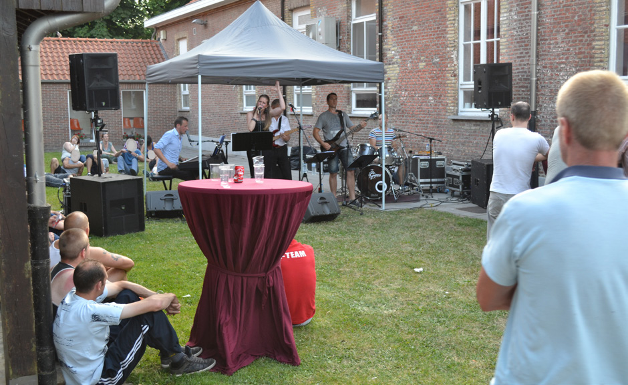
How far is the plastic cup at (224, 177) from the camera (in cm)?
445.7
